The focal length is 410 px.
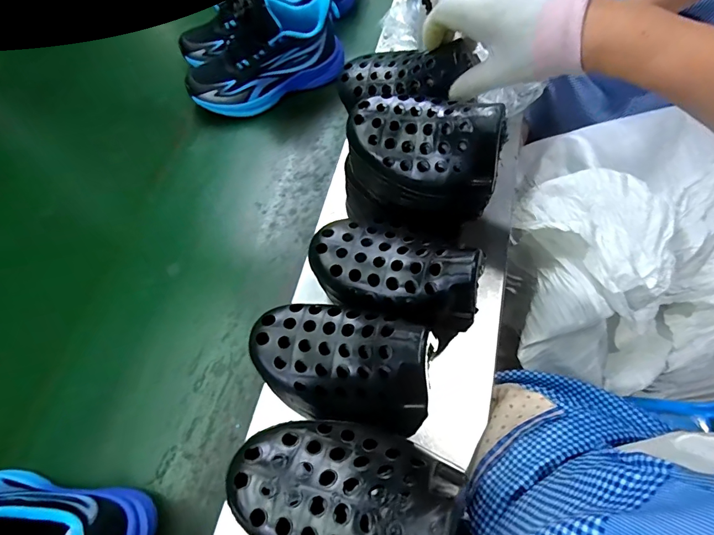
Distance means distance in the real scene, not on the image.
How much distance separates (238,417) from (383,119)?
339 mm

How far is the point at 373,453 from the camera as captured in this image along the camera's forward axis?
25.8 cm

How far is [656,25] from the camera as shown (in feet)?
0.852

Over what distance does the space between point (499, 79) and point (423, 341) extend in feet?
0.746

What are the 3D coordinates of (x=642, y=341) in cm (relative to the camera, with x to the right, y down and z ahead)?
(46.2, 12.0, 62.6)

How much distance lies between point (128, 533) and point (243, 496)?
212mm

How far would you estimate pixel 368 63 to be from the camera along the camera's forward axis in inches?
16.36

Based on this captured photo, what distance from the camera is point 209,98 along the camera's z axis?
0.600 meters

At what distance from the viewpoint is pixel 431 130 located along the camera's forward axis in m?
0.342

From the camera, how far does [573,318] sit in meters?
0.489

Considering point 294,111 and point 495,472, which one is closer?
point 495,472

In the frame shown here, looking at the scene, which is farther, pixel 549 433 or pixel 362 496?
pixel 549 433

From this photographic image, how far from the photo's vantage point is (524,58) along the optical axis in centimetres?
31.4

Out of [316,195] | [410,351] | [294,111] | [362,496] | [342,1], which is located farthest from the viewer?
[342,1]

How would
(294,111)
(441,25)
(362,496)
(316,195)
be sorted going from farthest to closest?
(294,111)
(316,195)
(441,25)
(362,496)

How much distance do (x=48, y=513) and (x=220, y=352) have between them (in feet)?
0.631

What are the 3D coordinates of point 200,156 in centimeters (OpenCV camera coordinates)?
(-22.7, -16.1, 61.3)

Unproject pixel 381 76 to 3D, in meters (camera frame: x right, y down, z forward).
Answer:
(0.024, -0.188, 0.404)

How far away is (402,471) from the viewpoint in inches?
9.45

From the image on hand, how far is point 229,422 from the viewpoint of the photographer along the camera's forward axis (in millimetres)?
442

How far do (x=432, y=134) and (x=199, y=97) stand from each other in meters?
0.408

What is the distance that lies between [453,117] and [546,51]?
3.17 inches

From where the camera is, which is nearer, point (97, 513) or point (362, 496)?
point (362, 496)
